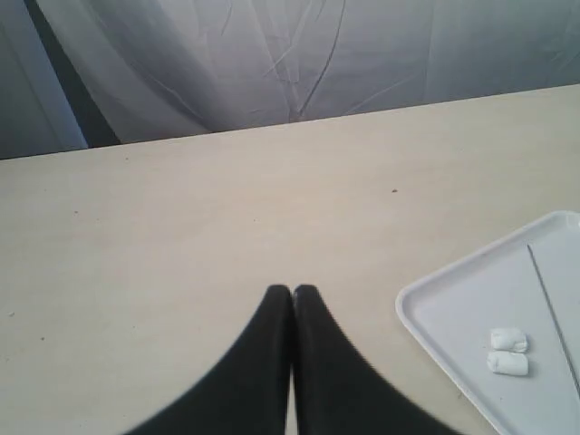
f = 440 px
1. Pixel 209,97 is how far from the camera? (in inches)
34.9 in
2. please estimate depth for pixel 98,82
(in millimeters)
915 mm
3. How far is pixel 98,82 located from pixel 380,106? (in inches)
22.5 in
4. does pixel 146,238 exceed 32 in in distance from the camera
nope
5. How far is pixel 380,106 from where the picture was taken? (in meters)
0.891 m
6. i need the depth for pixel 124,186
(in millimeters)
630 mm
